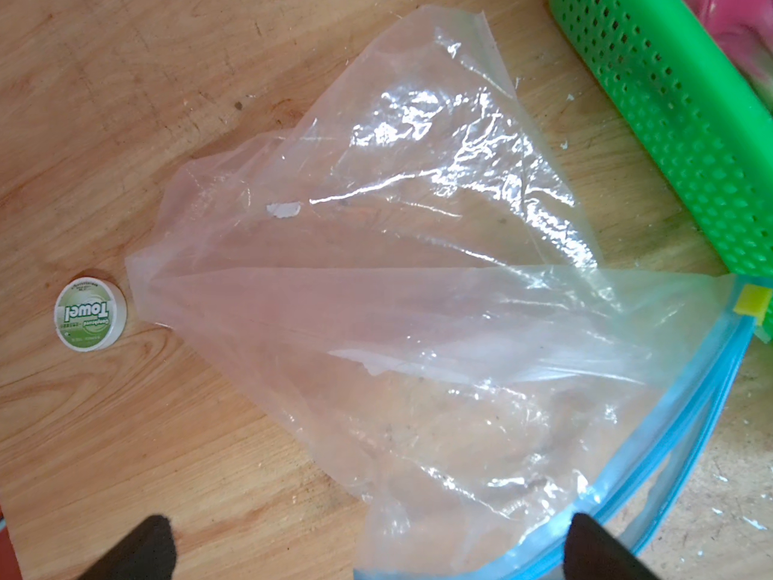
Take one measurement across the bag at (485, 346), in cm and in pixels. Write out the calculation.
True size ~ 31.2 cm
Edge pixels: (308, 111), (638, 548)
Size in the image = sqrt((638 - 308)**2 + (548 - 111)**2) = 548 px
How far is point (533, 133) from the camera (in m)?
0.246
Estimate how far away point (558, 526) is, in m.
0.230
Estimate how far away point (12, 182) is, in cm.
29.2
